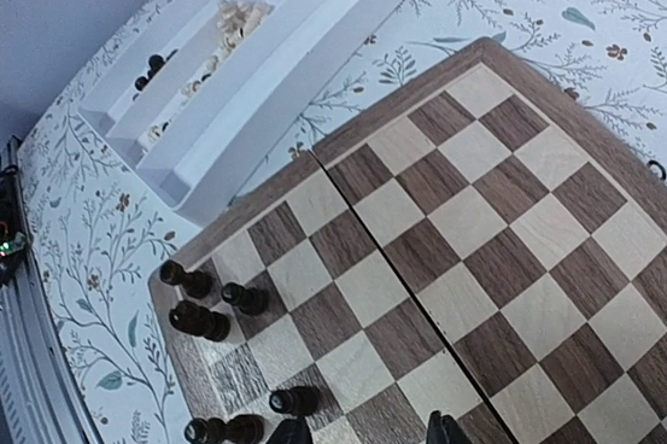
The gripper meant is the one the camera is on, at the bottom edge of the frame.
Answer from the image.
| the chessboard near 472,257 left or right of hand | Right |
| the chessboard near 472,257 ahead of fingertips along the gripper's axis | 0.106 metres |
